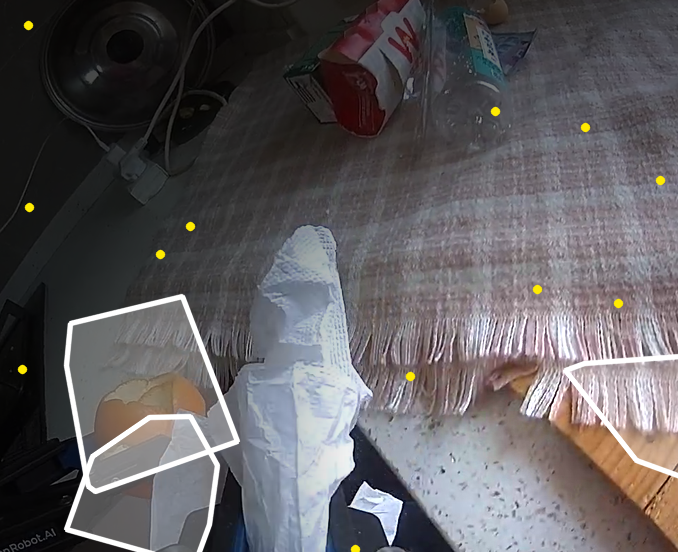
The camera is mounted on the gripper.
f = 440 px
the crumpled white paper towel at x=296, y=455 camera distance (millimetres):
85
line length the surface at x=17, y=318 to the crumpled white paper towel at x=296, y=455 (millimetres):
743
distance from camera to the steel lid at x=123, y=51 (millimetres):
592
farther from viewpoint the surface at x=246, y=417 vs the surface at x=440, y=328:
surface at x=440, y=328
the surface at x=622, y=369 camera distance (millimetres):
150
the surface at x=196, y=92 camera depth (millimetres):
606
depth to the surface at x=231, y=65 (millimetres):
702
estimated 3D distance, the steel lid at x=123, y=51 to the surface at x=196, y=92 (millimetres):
162
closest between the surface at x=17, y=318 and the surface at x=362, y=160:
surface at x=362, y=160
